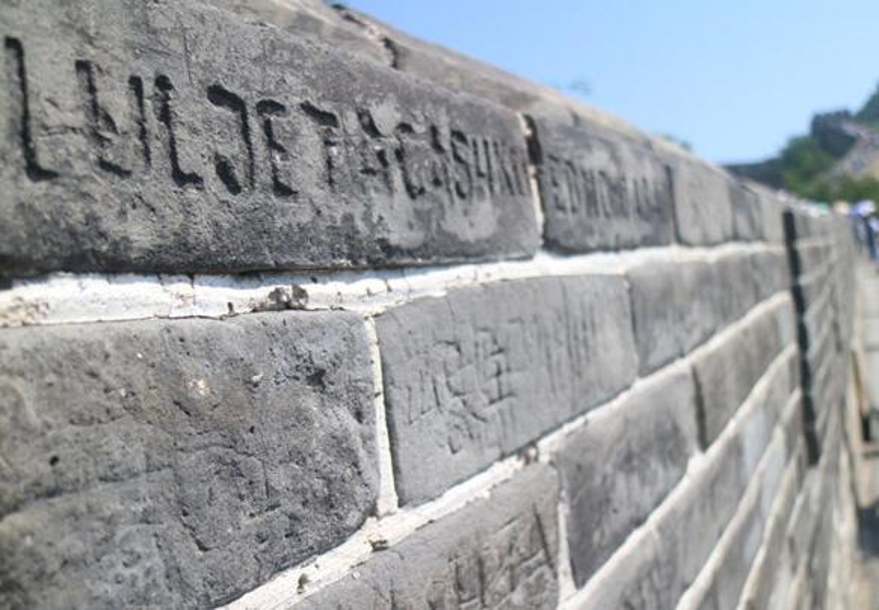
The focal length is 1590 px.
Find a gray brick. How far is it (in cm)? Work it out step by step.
Pixel: (497, 372)
Opposite edges: (391, 429), (627, 302)
Apparent span = √((627 - 391)² + (429 - 302)²) = 268 px
Physical span ≈ 17.1 cm
Depth = focal length × physical span / apparent span = 1590 × 17.1 / 268 = 101.5 cm
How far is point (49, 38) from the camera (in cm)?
70.9
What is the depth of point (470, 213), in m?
1.010
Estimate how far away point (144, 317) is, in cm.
75.5
